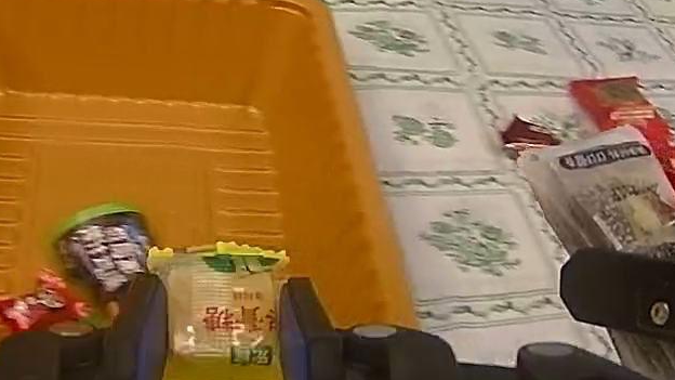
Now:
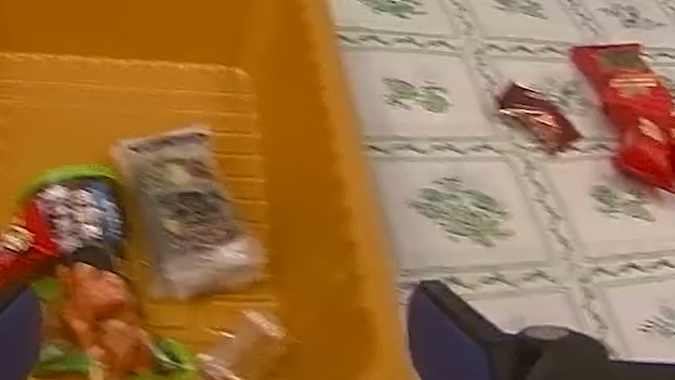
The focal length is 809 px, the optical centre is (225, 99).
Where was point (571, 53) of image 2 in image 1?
[570, 87]
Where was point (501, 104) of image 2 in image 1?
[505, 138]
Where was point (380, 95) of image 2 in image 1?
[389, 132]
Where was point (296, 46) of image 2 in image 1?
[311, 85]
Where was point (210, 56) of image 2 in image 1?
[224, 95]
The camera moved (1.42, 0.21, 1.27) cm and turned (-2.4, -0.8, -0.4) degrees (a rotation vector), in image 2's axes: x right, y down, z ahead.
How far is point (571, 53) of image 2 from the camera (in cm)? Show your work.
In image 1: (570, 87)
Lens distortion: too large to triangulate
Depth: about 48.6 cm
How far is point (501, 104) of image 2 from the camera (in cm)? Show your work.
In image 1: (505, 138)
Lens distortion: too large to triangulate
Depth: about 43.0 cm
